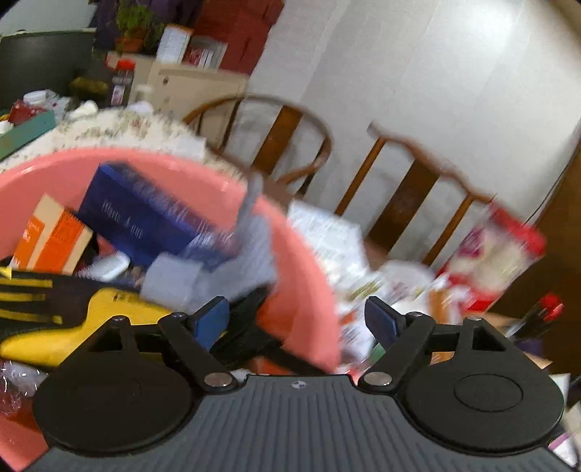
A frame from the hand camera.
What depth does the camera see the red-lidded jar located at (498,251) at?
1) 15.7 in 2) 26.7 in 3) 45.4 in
1
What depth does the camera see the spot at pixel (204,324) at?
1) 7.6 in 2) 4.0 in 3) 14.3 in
2
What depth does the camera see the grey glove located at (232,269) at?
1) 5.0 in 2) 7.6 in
2
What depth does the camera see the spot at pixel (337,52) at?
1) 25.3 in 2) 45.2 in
2
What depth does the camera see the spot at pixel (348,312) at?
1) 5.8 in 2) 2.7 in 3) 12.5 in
3
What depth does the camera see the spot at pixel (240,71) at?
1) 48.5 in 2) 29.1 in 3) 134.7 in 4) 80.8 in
1
